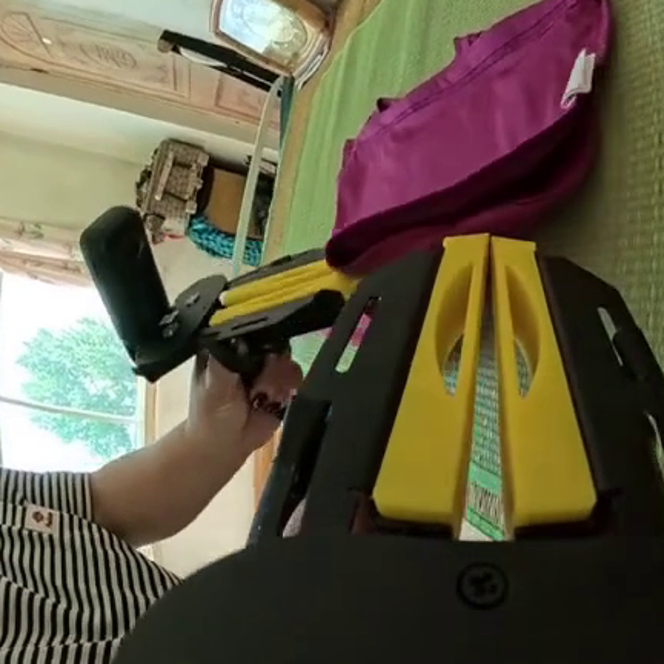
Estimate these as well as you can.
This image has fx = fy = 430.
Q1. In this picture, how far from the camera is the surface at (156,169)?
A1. Depth: 253.9 centimeters.

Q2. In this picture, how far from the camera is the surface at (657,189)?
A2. Depth: 18.0 centimeters.

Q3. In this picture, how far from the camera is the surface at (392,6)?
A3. Depth: 64.1 centimeters.

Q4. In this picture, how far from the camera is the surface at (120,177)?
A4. Depth: 315.5 centimeters.

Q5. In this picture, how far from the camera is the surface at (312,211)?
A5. Depth: 92.6 centimeters.

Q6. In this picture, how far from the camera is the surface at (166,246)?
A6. Depth: 331.6 centimeters.

